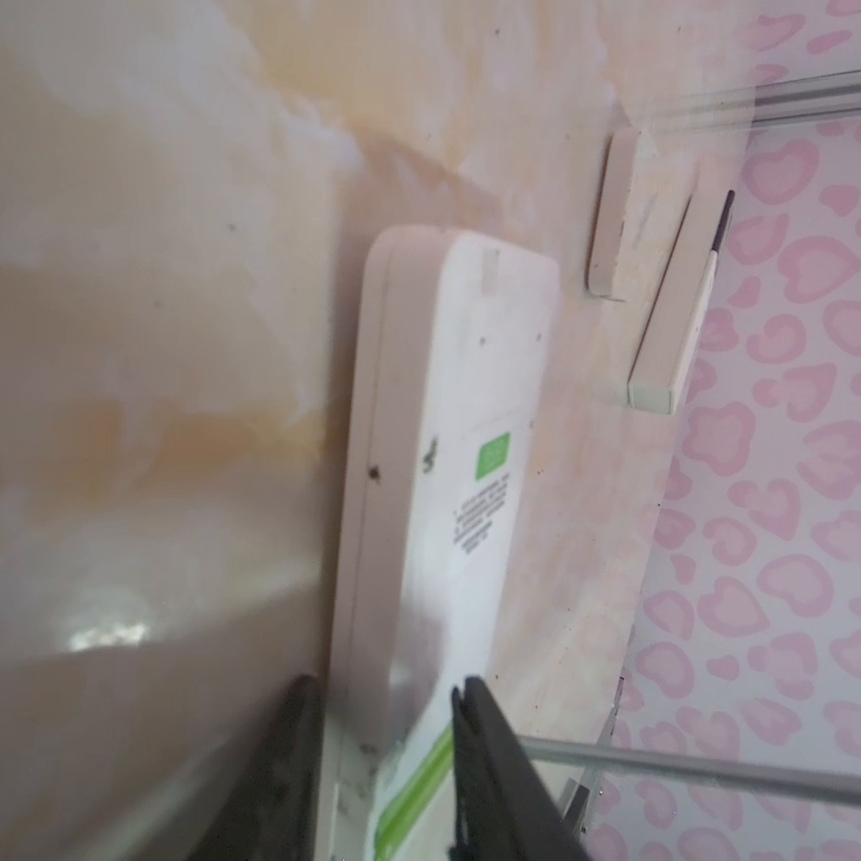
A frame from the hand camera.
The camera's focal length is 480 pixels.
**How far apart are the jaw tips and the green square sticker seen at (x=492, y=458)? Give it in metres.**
0.051 metres in a straight line.

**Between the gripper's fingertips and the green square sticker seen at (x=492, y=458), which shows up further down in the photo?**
The gripper's fingertips are further down in the photo.

